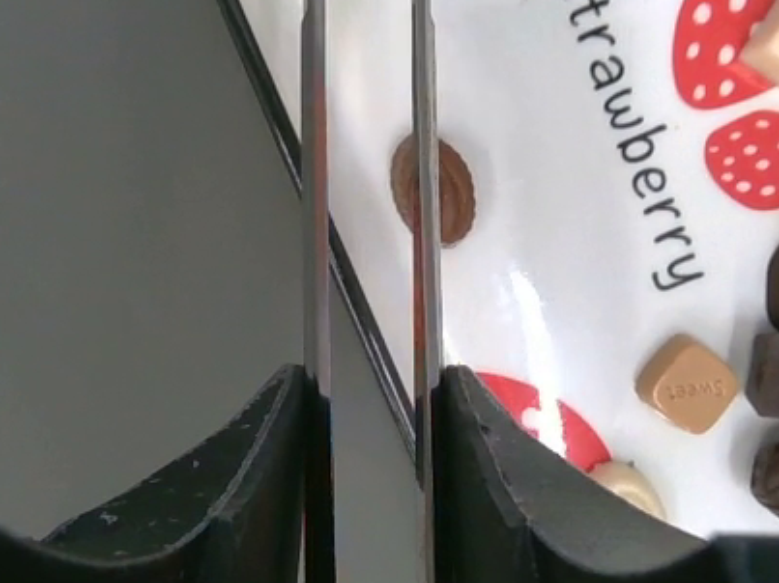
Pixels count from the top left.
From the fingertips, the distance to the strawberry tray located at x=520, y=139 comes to 12 centimeters.
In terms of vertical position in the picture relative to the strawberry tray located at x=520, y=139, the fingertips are further down.
